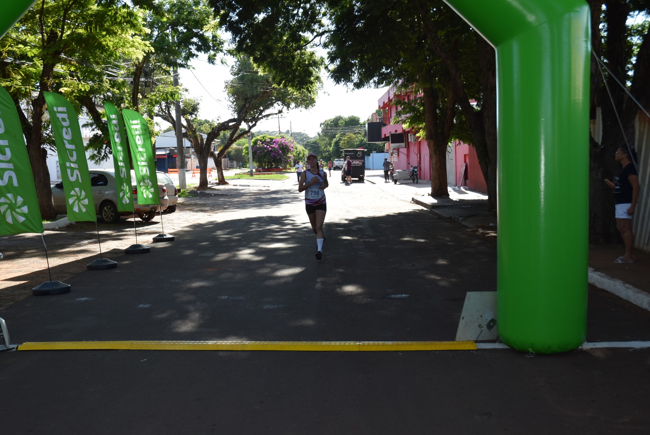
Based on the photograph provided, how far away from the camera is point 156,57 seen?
2350cm

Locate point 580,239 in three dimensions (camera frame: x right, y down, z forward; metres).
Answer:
(2.07, 0.18, 4.42)

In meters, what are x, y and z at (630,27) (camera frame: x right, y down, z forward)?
(7.16, -4.44, 12.78)

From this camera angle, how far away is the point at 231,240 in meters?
12.0

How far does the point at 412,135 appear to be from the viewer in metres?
39.8

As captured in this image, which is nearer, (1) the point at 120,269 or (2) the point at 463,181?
(1) the point at 120,269

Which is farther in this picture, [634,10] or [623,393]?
[634,10]

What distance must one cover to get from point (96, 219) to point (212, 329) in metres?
4.13

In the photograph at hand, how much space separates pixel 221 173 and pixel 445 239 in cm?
2763

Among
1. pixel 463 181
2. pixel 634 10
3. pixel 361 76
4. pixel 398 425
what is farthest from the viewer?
pixel 463 181

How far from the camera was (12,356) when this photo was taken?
4.86 m

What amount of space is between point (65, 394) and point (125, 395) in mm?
458

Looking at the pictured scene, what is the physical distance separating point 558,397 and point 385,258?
581 centimetres

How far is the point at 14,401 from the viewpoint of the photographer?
3.89 metres

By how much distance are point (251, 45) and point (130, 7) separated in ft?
11.1

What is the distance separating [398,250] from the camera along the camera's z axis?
10359 millimetres

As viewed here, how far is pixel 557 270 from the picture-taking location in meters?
4.37

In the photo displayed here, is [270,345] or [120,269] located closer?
[270,345]

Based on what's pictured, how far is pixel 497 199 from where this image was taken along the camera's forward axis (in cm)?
480

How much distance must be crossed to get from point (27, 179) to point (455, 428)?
17.4 ft

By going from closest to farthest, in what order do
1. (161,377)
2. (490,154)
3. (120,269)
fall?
(161,377), (120,269), (490,154)

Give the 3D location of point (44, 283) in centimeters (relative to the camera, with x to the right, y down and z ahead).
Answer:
(-377, 89, 735)

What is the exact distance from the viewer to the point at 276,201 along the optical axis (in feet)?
79.2
